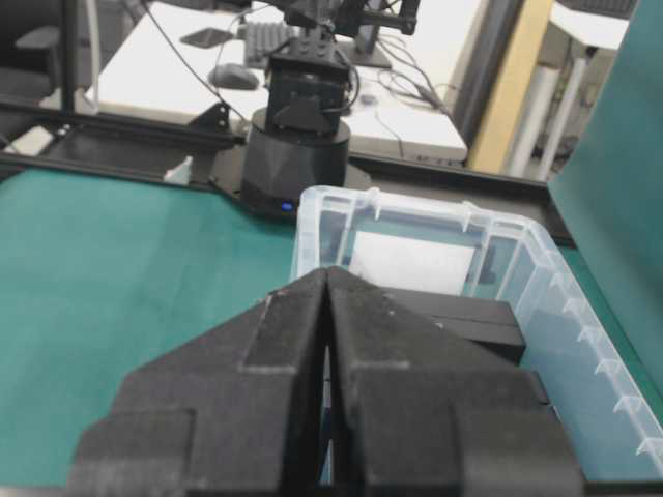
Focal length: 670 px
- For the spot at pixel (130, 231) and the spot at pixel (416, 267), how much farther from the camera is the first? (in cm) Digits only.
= 10.4
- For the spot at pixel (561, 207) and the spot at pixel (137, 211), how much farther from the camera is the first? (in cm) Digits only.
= 11.5
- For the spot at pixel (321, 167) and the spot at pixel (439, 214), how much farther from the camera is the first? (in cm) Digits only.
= 15.3
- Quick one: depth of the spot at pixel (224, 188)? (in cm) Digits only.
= 58.3
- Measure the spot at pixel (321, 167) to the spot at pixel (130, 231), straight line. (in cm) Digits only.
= 16.0
